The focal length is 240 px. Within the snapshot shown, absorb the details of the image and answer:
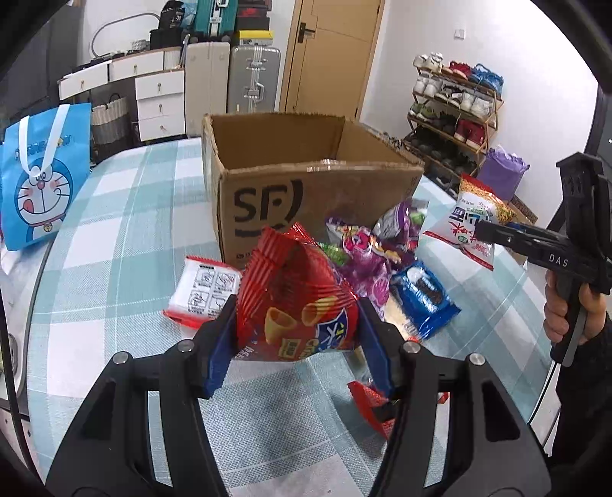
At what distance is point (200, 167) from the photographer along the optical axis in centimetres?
45.0

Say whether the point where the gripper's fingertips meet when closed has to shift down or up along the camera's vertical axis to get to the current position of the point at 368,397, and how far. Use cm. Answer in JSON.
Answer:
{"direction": "down", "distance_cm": 8.1}

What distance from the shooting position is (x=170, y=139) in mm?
1830

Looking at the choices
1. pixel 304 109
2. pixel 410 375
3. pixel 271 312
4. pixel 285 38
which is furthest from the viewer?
pixel 304 109

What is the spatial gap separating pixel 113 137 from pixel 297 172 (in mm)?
2339

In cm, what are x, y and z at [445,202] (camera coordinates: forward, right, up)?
(50.4, 36.4, 9.3)

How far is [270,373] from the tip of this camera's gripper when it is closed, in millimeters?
107

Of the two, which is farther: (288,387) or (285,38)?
(285,38)

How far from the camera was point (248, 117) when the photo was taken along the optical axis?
12.88 inches

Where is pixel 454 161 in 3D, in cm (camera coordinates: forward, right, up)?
(167.3, 137.7, 68.6)

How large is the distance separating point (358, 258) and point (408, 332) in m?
0.101

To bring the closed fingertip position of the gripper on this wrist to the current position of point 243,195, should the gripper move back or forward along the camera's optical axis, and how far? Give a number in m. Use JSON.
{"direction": "forward", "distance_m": 0.073}

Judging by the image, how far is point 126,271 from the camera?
0.237 metres

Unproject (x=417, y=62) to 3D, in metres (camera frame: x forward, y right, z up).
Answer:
(1.583, 1.142, 1.723)

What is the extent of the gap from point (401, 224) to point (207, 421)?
28.1cm

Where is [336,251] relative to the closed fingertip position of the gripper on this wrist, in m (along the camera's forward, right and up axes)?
(0.094, 0.036, 0.023)

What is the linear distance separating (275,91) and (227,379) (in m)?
2.243

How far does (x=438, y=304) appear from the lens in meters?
0.226

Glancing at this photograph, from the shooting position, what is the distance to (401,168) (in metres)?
0.256

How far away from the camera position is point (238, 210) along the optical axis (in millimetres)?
213

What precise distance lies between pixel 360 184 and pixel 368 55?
10.399ft

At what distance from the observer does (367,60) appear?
2.314 metres

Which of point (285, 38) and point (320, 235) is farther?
point (285, 38)

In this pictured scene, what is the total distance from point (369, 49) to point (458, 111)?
5.107 feet

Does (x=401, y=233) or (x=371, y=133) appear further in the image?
(x=371, y=133)

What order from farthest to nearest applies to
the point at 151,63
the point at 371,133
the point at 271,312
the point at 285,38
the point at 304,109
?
the point at 304,109
the point at 285,38
the point at 151,63
the point at 371,133
the point at 271,312

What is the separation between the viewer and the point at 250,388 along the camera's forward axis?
0.570 ft
